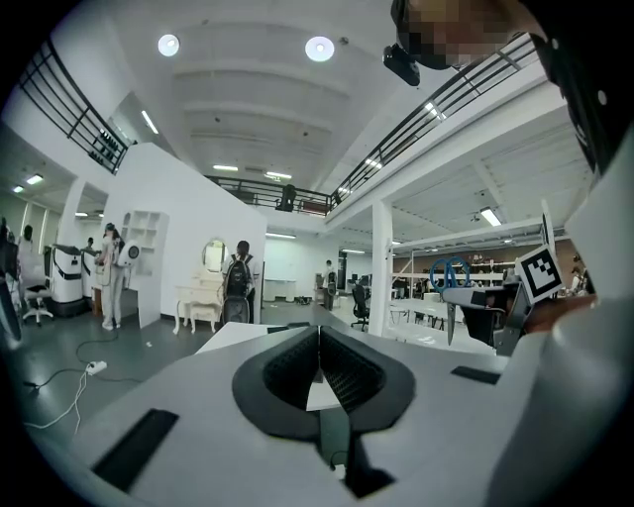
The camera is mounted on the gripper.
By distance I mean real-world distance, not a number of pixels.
d(pixel (x=369, y=224), pixel (x=326, y=176)):
272cm
farther-by pixel (x=326, y=176) vs pixel (x=349, y=127):
189cm
pixel (x=334, y=319) camera distance:
342cm
